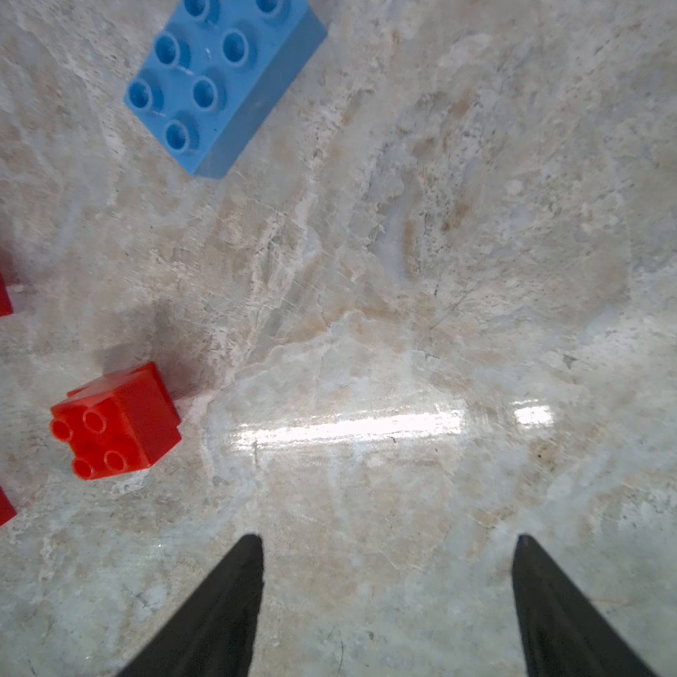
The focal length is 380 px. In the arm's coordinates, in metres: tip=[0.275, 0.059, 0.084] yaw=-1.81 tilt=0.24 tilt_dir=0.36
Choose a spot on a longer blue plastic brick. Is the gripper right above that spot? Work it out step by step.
Longer blue plastic brick: at (231, 52)
Spot straight below the gripper: (420, 416)
Error right in the image ≈ -0.060 m
Error up in the image ≈ 0.122 m
Image right, in the arm's axes = (cos(yaw), sin(yaw)) = (cos(-1.81), sin(-1.81)) = (-0.237, -0.972)
Image up, in the arm's axes = (-sin(yaw), cos(yaw)) = (0.972, -0.237)
Move = error right × image right + error up × image up = -0.060 × (-0.237, -0.972) + 0.122 × (0.972, -0.237) = (0.133, 0.029) m
Goal = tip + move = (0.275, 0.059) + (0.133, 0.029) = (0.408, 0.088) m
Length of the move = √(0.133² + 0.029²) = 0.136 m
Lined up (within 0.02 m)? 0.136 ≥ 0.02, so no
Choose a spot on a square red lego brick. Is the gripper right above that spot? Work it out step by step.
Square red lego brick: at (114, 419)
Spot straight below the gripper: (420, 416)
Error right in the image ≈ -0.111 m
Error up in the image ≈ 0.009 m
Image right, in the arm's axes = (cos(yaw), sin(yaw)) = (cos(-1.81), sin(-1.81)) = (-0.237, -0.972)
Image up, in the arm's axes = (-sin(yaw), cos(yaw)) = (0.972, -0.237)
Move = error right × image right + error up × image up = -0.111 × (-0.237, -0.972) + 0.009 × (0.972, -0.237) = (0.035, 0.106) m
Goal = tip + move = (0.275, 0.059) + (0.035, 0.106) = (0.310, 0.165) m
Length of the move = √(0.035² + 0.106²) = 0.112 m
Lined up (within 0.02 m)? 0.112 ≥ 0.02, so no
